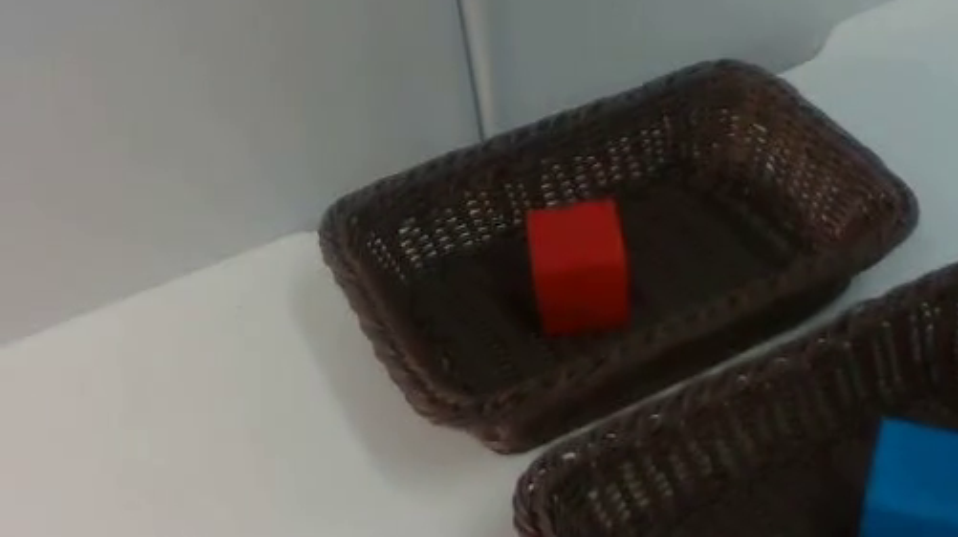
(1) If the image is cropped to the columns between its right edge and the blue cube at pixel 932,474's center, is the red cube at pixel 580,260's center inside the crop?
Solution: No
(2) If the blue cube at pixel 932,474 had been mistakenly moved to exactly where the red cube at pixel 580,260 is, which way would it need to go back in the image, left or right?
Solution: Right
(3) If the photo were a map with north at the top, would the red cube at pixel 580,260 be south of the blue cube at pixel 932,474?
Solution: No
